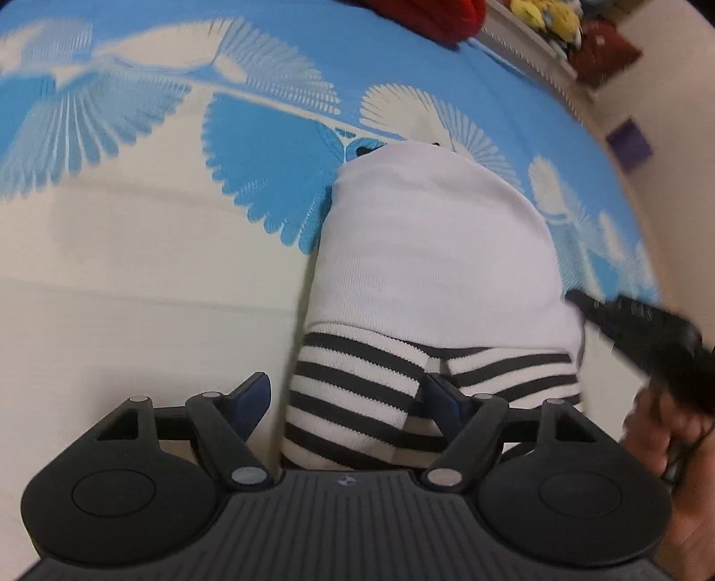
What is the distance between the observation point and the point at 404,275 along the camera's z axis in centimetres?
16.7

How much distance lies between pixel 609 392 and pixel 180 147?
1.803 feet

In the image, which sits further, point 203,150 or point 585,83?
point 585,83

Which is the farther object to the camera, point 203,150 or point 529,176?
point 529,176

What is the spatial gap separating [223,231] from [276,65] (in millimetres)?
206

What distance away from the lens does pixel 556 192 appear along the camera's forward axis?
456 mm

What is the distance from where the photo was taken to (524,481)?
0.176 feet

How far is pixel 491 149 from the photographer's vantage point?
15.62 inches

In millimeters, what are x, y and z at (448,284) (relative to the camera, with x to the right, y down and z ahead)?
(52, -8, 168)

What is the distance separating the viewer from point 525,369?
6.25 inches

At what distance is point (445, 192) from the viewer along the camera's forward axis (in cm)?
18.4

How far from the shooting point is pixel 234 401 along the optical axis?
0.342ft

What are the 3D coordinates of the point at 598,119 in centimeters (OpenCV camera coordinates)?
(114.2, -82.0, 102.9)

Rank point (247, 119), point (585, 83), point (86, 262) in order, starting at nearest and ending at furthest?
point (86, 262), point (247, 119), point (585, 83)

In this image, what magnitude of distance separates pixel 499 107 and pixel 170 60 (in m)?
0.54

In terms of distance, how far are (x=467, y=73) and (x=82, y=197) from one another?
0.64 m

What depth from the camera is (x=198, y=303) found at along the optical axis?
6.56 inches

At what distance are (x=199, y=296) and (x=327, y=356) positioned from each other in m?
0.08

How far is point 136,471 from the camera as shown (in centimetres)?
5.3

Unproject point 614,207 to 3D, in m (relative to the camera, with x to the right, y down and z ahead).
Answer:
(0.740, -0.256, 0.680)

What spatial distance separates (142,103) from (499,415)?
0.955 feet

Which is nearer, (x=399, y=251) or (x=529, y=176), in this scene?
(x=399, y=251)

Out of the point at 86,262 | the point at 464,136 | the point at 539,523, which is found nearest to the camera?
the point at 539,523
